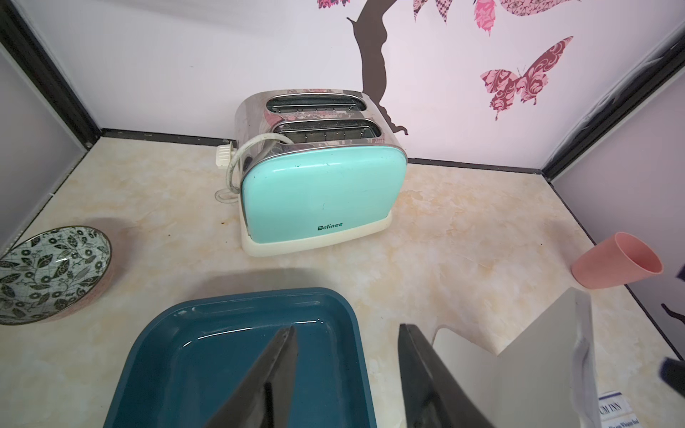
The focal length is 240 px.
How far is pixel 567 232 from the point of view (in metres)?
0.576

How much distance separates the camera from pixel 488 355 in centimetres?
37.5

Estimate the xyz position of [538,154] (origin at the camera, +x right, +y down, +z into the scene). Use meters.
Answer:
(0.576, -0.142, 0.713)

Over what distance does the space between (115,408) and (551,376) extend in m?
0.409

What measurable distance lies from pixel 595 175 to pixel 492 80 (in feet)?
1.312

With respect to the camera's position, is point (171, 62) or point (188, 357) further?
point (171, 62)

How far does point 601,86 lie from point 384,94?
530 millimetres

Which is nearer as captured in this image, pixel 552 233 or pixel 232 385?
pixel 232 385

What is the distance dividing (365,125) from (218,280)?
0.318 meters

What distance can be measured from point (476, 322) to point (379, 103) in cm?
45.5

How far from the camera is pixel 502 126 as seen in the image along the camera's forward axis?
631 mm

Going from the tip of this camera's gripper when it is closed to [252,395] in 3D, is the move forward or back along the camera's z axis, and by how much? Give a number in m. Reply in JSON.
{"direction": "back", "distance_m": 0.035}

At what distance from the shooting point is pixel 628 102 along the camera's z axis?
560 millimetres

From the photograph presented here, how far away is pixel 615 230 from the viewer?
1.954 feet

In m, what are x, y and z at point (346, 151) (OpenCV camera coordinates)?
(0.002, -0.066, 0.311)

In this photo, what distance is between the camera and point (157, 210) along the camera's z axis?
420mm

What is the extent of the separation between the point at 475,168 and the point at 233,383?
0.707 m

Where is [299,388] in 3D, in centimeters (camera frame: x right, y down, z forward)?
(-6.0, 22.3, 31.1)

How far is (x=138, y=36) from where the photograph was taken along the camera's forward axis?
40.3 cm

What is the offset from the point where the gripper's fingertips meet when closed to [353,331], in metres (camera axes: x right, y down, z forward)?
(0.011, 0.099, 0.206)

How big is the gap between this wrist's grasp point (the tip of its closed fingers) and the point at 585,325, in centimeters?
24.5

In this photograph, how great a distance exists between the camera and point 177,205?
43.2 cm

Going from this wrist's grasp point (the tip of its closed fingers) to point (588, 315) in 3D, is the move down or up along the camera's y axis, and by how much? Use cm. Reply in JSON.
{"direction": "down", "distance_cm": 4.3}

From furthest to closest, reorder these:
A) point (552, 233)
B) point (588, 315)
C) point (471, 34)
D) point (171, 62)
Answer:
point (552, 233)
point (471, 34)
point (171, 62)
point (588, 315)

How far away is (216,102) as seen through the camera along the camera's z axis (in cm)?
49.7

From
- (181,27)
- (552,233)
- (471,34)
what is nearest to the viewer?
(181,27)

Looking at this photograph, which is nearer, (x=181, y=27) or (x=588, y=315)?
(x=588, y=315)
